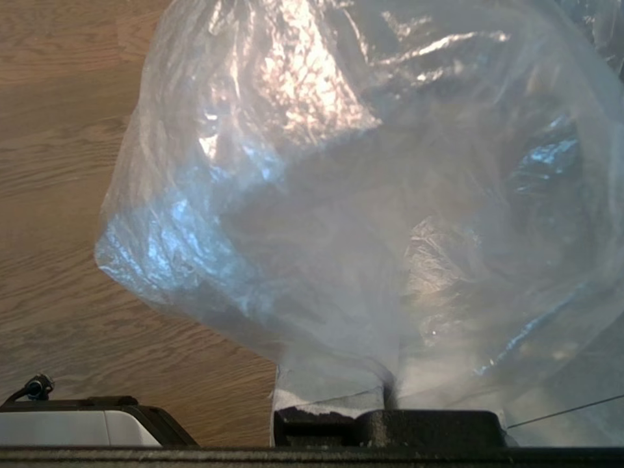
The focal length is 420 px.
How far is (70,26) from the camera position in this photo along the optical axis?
96.7cm

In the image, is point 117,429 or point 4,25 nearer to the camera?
point 117,429

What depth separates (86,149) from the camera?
2.775ft

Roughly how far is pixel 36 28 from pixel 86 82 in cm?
21.6

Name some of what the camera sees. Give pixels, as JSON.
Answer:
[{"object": "trash bag", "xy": [390, 195]}]

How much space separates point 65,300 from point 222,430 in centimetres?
35.5

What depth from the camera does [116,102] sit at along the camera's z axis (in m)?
0.88

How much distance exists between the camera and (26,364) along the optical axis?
27.76 inches

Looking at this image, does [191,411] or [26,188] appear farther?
[26,188]

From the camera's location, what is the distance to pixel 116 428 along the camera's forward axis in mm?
427

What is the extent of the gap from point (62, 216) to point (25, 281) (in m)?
0.13

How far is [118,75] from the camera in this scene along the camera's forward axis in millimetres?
906

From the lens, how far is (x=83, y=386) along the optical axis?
690 mm

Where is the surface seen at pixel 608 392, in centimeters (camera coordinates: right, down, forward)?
(46.7, 24.9, 63.3)

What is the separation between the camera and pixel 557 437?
0.62 meters

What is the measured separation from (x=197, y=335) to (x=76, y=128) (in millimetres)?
507

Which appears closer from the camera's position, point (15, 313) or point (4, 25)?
point (15, 313)

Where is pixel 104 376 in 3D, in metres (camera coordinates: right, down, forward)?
(-0.338, 0.232, 0.691)
